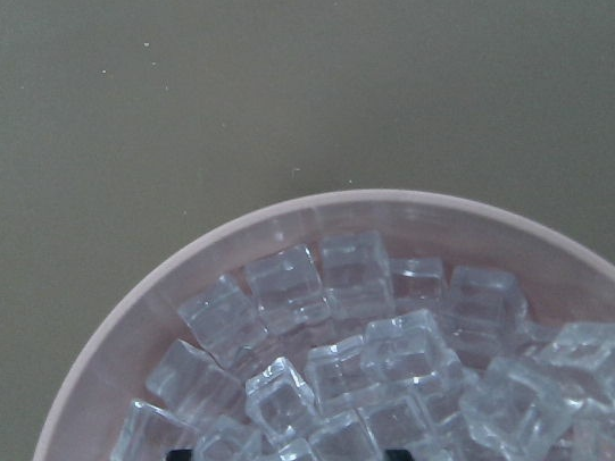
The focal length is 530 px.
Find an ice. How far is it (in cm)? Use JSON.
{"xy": [285, 284], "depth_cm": 18.4}
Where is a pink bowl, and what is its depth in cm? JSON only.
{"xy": [567, 284], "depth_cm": 15.7}
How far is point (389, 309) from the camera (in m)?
0.182
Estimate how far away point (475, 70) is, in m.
0.243
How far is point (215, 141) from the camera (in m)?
0.251
